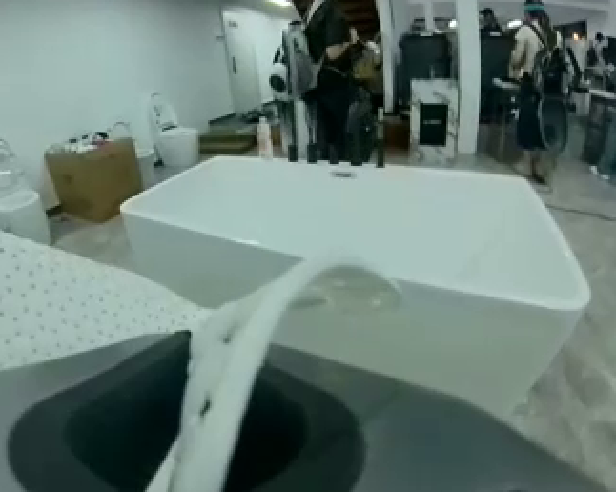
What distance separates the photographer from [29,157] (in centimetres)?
177.7

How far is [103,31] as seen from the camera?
2.08 metres

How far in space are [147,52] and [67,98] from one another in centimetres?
136.1

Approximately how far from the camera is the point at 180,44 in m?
3.22

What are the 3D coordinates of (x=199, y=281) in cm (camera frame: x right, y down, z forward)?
(-38.3, 13.9, 100.3)

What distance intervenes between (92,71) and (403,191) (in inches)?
128.14

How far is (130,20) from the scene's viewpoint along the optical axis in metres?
2.35

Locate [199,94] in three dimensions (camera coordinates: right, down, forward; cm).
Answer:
(-158.1, -236.8, 384.9)

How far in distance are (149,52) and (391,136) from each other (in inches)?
128.08

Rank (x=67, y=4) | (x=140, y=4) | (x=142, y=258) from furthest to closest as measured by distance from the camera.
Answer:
(x=140, y=4) > (x=67, y=4) > (x=142, y=258)

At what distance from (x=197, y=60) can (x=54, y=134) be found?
8.660 ft

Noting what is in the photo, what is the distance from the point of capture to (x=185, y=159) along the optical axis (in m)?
3.28

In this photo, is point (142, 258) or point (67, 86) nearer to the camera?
point (142, 258)

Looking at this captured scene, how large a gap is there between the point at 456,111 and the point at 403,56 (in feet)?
3.38

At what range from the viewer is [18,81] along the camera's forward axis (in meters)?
1.43

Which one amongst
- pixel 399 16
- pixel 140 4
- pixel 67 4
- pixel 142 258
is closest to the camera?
pixel 142 258

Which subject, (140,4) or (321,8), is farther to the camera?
(140,4)

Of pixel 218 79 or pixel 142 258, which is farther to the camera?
pixel 218 79

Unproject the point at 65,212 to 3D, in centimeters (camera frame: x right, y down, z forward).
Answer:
(-245.9, -25.8, 225.4)

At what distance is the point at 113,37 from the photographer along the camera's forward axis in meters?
2.22

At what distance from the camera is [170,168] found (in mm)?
3289

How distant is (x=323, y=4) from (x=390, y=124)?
2.17 metres

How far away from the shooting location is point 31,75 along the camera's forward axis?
1.53m
